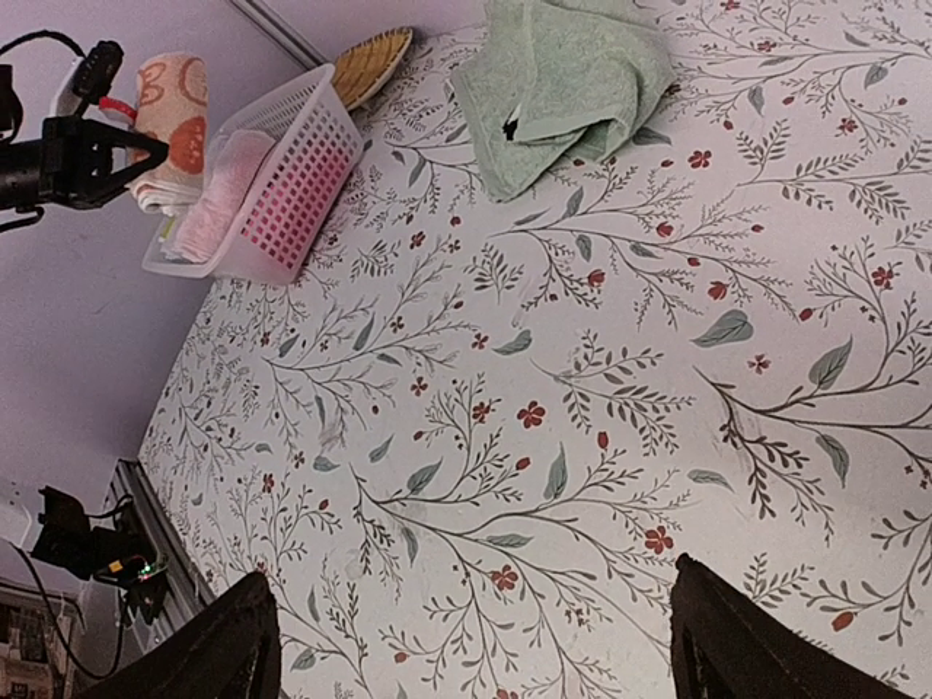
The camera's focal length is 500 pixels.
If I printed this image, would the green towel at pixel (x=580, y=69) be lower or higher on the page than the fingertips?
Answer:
higher
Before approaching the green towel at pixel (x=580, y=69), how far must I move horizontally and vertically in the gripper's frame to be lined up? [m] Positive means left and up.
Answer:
(-0.085, 0.137)
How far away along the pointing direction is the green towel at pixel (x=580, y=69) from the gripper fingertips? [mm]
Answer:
324
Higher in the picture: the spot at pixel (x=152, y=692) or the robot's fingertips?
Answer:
the robot's fingertips
